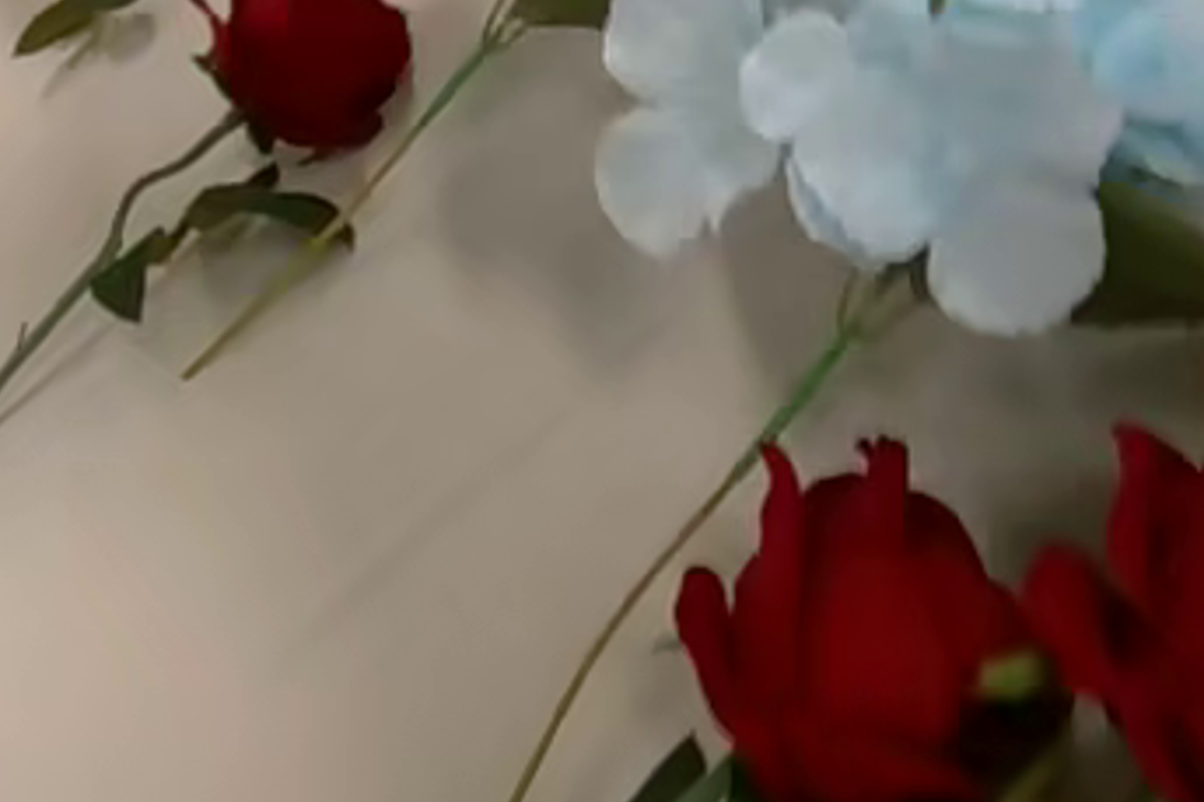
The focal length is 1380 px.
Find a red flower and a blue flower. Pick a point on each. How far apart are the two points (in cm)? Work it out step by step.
Red flower: at (852, 667), depth ~ 24.9 cm
Blue flower: at (995, 155), depth ~ 25.0 cm
Offset across the image ~ 9.6 cm
Depth offset = 25.0 - 24.9 = 0.1 cm
Straight-line distance = sqrt(offset across the image**2 + depth offset**2) = sqrt(9.6**2 + 0.1**2) = 9.6 cm
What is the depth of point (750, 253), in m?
0.398
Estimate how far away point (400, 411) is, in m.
0.444
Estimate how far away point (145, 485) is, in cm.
49.9
